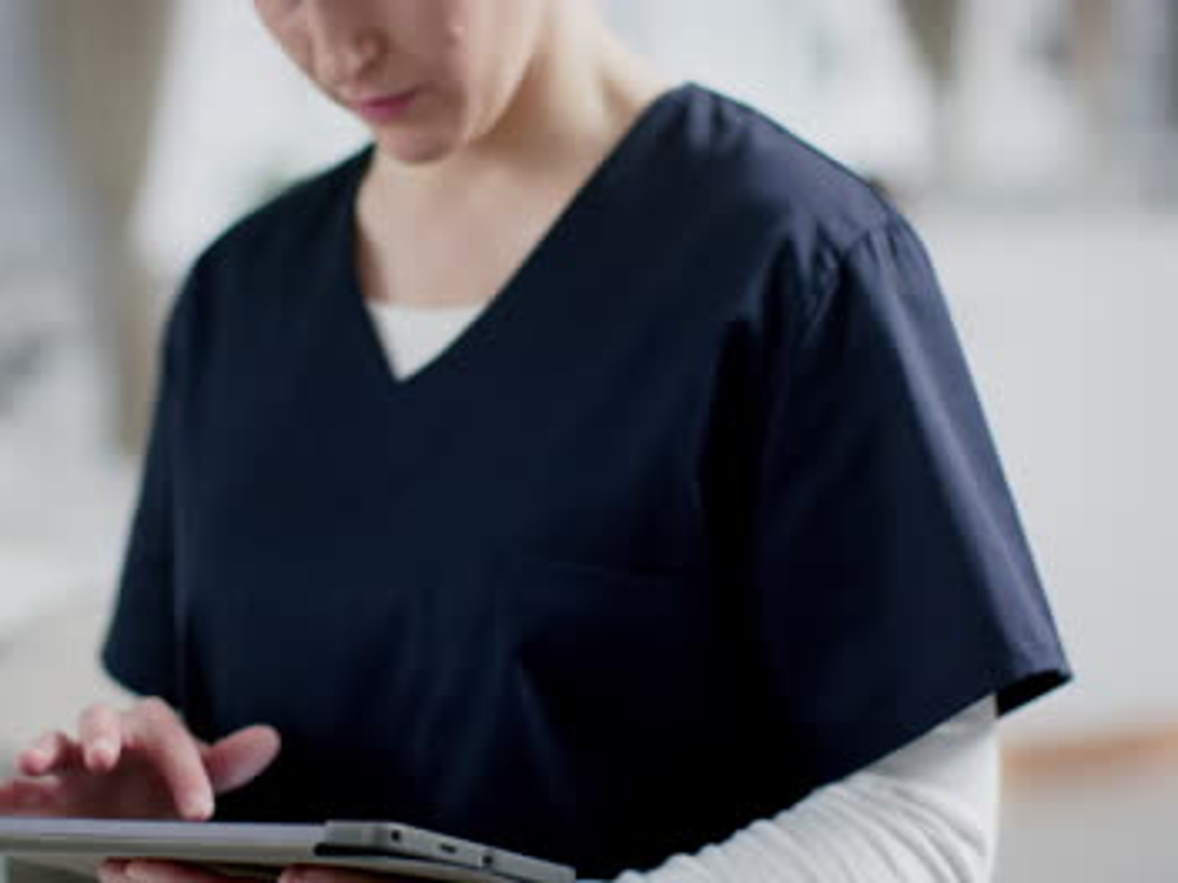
Tell me the distance from the camera to the short sleeve at (885, 523). A rough figure will do.
Answer: Approximately 1.4 m.
How far from the camera would you say the spot at (349, 747) is? A rough figure will do.
Answer: Approximately 1.6 m.
Give me the depth of the spot at (885, 613). A rough figure will do.
Answer: Approximately 1.4 m.
Please estimate how far the spot at (269, 362) lies from the spot at (674, 138). A rough figure will do.
Answer: Approximately 0.3 m.
What's the as-the-crow-flies distance from the spot at (349, 747) to the spot at (885, 613)? A rough figure will do.
Answer: Approximately 0.3 m.
